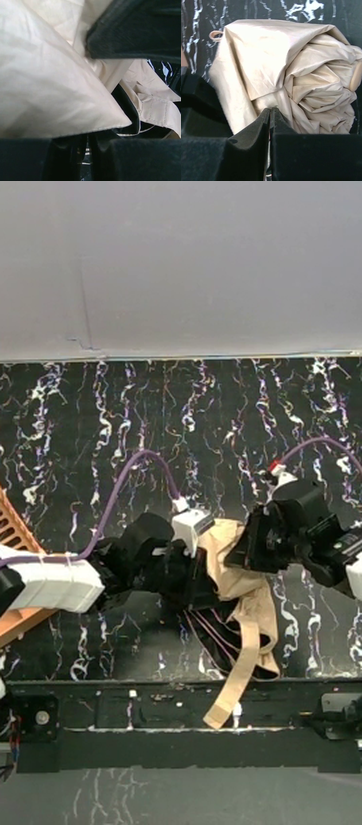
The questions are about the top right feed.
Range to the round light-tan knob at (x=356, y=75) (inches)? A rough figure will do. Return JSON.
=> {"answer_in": 5}
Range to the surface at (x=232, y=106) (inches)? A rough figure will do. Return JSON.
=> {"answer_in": 6}
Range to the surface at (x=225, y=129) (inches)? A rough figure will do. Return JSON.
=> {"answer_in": 7}
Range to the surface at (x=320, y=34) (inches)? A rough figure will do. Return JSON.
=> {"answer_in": 5}
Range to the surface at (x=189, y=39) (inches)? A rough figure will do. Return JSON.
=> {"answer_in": 13}
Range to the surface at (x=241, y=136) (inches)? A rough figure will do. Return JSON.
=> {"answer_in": 3}
